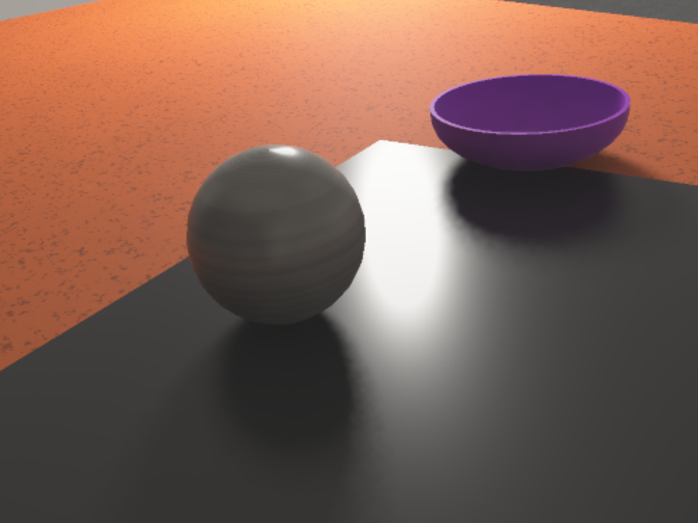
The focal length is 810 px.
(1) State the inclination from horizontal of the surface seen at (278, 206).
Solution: 50°
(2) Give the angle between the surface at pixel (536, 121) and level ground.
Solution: 31°
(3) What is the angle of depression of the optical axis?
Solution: 28°
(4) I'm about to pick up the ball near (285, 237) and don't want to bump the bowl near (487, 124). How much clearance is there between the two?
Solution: 10 cm
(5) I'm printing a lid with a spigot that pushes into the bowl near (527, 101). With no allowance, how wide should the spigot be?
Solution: 10 cm
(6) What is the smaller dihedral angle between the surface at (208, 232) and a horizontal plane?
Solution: 64°
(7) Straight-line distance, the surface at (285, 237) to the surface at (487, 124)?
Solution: 23 cm
